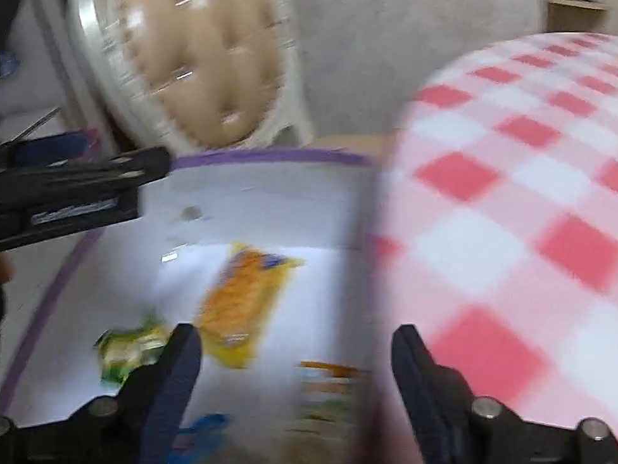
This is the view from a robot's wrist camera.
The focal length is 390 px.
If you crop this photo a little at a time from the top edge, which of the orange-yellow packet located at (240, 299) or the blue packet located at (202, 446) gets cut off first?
the orange-yellow packet

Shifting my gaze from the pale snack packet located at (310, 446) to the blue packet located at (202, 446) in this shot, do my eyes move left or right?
left

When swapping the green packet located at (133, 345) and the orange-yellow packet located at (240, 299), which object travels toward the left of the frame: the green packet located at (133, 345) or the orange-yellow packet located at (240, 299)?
the orange-yellow packet

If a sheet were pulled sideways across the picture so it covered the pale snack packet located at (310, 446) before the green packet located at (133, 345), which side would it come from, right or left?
right

